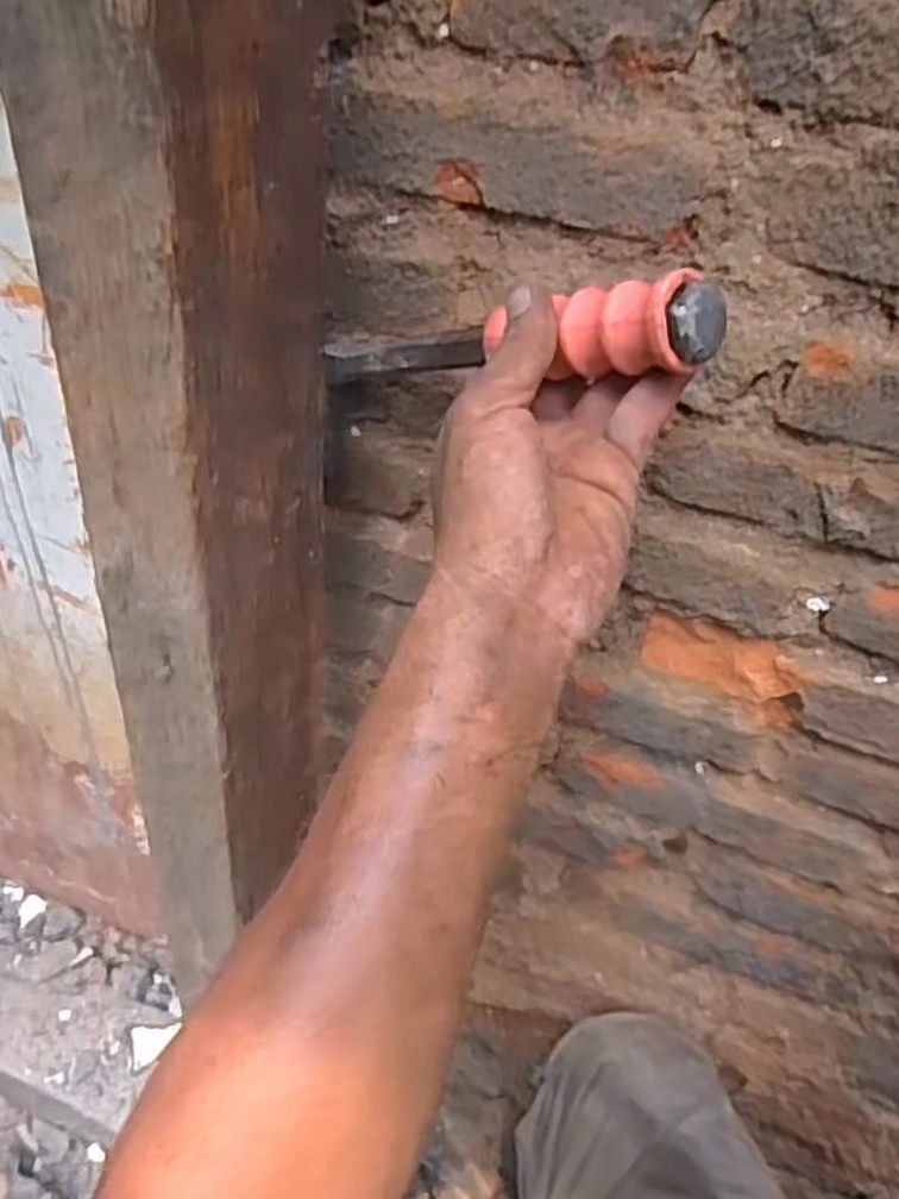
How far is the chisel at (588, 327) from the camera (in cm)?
38.6
